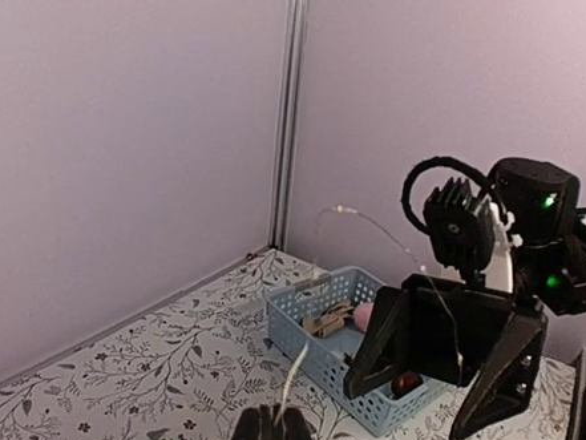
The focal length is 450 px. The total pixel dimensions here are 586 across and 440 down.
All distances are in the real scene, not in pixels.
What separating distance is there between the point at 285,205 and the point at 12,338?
2.170 ft

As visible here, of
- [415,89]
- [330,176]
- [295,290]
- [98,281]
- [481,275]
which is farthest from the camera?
[330,176]

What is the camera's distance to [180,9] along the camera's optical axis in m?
0.651

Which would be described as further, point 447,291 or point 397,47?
point 397,47

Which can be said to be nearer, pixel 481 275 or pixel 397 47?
pixel 481 275

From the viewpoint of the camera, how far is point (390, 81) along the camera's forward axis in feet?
2.739

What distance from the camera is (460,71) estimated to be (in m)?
0.754

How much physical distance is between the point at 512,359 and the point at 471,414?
40mm

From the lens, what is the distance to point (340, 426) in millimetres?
584

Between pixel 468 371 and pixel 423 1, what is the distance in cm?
69.7

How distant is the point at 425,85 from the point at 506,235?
566mm

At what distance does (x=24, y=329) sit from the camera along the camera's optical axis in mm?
583

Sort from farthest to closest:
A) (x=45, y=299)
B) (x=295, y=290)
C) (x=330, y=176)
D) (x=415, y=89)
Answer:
(x=330, y=176), (x=415, y=89), (x=295, y=290), (x=45, y=299)

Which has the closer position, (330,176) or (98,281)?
(98,281)

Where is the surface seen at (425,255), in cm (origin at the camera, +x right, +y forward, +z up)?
(27.1, 90.0, -7.4)

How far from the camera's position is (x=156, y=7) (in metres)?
0.611

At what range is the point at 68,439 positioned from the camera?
1.611 ft

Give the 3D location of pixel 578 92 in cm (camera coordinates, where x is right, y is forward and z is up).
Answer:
(48.7, 64.4, 20.8)

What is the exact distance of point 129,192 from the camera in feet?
2.260

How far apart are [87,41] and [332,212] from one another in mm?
629

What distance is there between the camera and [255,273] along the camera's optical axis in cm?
93.5

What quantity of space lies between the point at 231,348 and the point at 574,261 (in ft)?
1.759

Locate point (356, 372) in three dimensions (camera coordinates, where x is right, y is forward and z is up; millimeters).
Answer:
(38, 259, -91)
